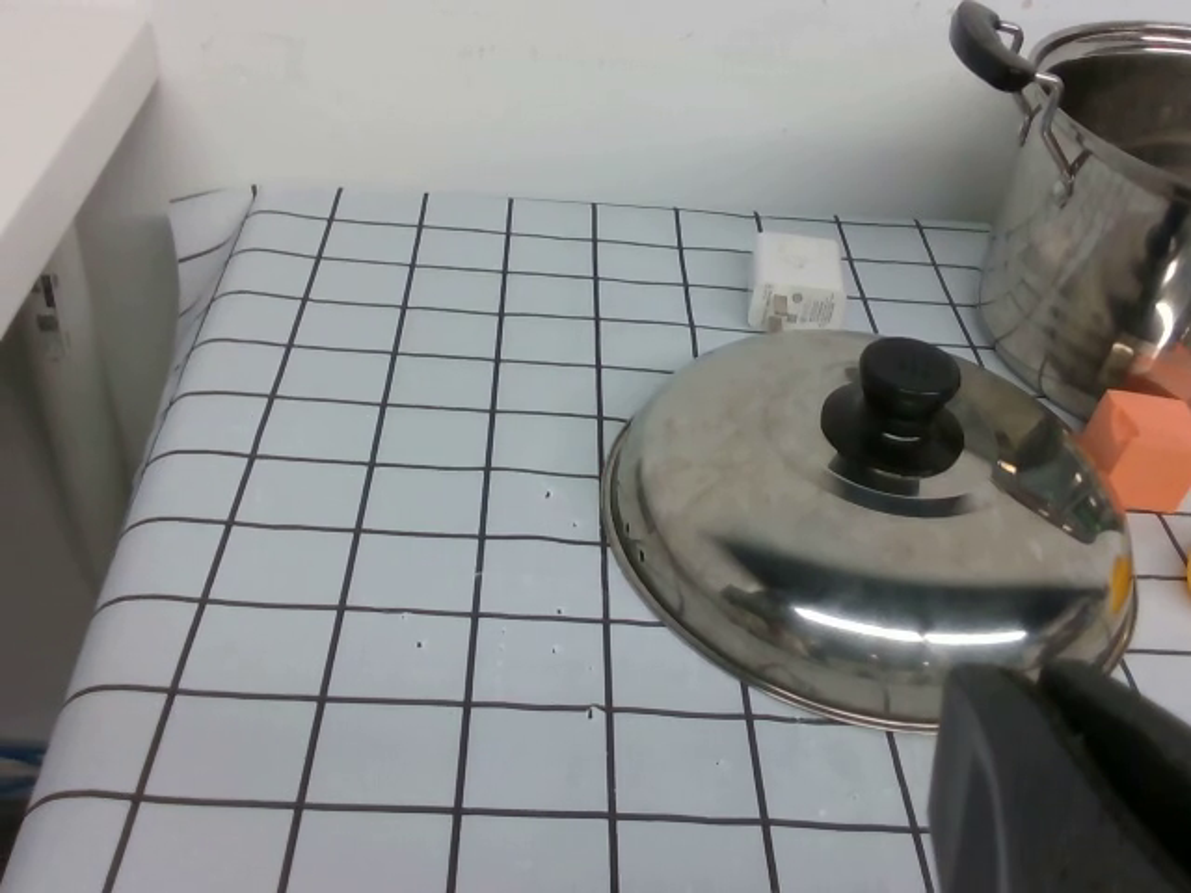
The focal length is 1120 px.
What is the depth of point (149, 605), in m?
0.391
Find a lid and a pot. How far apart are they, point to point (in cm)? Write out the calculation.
Lid: pixel (853, 516), depth ~ 39.7 cm
Pot: pixel (1085, 287), depth ~ 50.0 cm
Gap across the image ~ 15.9 cm
Depth gap = 50.0 - 39.7 = 10.3 cm
Total distance = sqrt(gap across the image**2 + depth gap**2) = sqrt(15.9**2 + 10.3**2) = 18.9 cm
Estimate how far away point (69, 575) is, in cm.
75.7
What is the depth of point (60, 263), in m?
0.618
